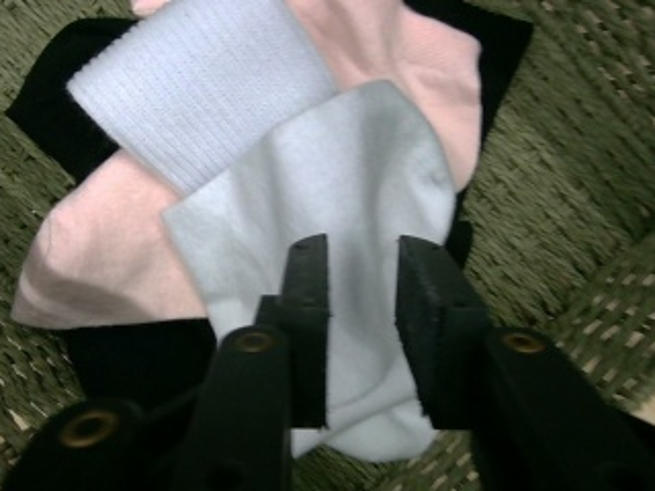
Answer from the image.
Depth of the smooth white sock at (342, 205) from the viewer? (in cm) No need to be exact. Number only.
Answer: 14
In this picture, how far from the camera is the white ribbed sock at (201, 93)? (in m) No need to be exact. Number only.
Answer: 0.14
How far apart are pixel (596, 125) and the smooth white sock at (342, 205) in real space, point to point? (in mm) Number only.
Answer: 141
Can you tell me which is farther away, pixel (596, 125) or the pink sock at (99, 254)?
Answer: pixel (596, 125)
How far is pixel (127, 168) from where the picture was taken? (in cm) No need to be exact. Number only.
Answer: 15
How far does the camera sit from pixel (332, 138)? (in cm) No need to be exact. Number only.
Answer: 13
